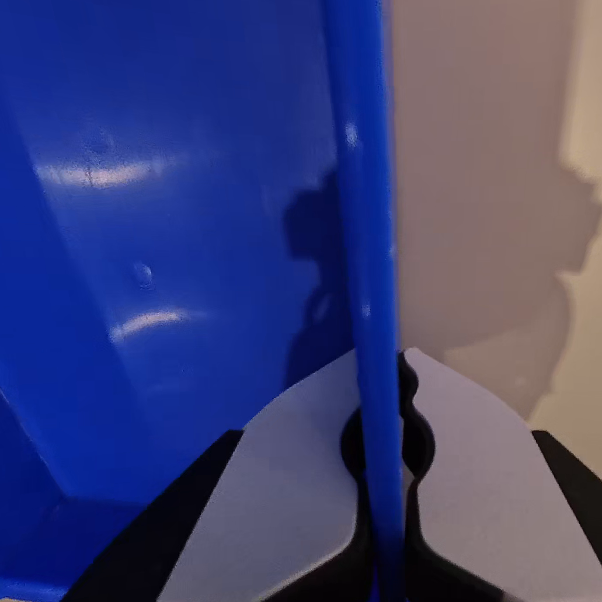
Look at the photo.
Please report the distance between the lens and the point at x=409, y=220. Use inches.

6.0

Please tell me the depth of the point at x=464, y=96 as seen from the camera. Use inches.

5.2

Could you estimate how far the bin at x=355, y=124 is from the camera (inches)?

2.3

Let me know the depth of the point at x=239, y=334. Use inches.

7.4

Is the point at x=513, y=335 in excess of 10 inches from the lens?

nope

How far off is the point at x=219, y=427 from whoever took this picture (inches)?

8.3

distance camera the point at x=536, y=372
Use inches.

6.2

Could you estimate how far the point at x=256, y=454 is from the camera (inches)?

3.6

